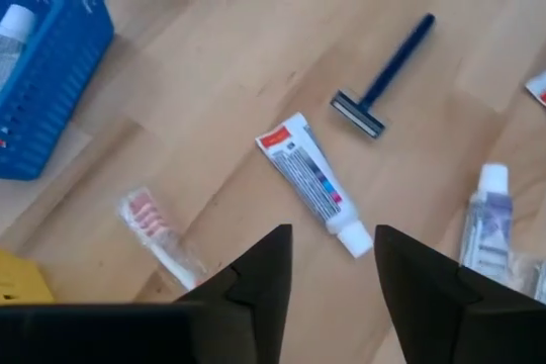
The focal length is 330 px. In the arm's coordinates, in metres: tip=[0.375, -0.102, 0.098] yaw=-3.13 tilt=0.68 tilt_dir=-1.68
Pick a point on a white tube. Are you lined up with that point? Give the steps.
White tube: at (311, 182)
Going straight down, the gripper lands at: (307, 267)
Error right in the image ≈ 0.002 m
Error up in the image ≈ 0.049 m
Image right, in the arm's axes = (cos(yaw), sin(yaw)) = (cos(-3.13), sin(-3.13)) = (-1.000, -0.012)
Image up, in the arm's axes = (-sin(yaw), cos(yaw)) = (0.012, -1.000)
Move = error right × image right + error up × image up = 0.002 × (-1.000, -0.012) + 0.049 × (0.012, -1.000) = (-0.001, -0.049) m
Goal = tip + move = (0.375, -0.102) + (-0.001, -0.049) = (0.374, -0.151) m
Distance to move = √((-0.001)² + (-0.049)²) = 0.049 m
Lined up (within 0.02 m)? 0.049 ≥ 0.02, so no
